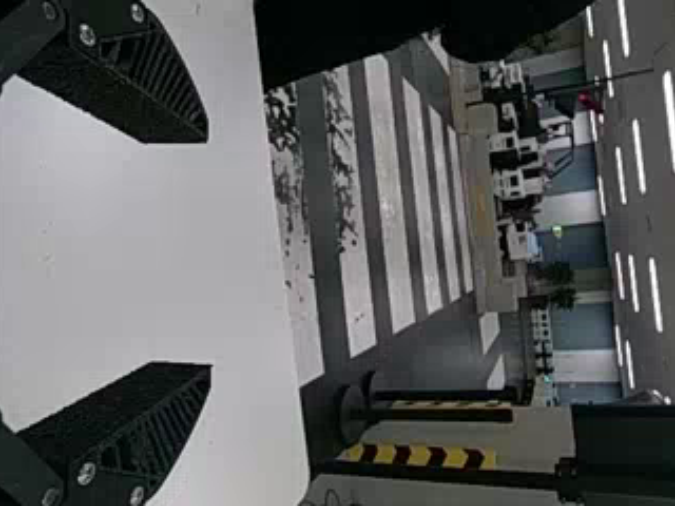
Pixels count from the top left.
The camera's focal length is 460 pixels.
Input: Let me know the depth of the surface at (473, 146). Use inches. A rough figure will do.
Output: 274 inches
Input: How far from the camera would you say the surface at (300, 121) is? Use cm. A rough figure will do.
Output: 243 centimetres
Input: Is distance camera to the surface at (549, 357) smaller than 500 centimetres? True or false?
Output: false
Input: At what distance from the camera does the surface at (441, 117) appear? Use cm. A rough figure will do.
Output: 559 centimetres
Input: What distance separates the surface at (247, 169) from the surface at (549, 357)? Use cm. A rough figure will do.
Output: 1356 centimetres
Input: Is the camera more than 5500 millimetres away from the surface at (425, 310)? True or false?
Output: false
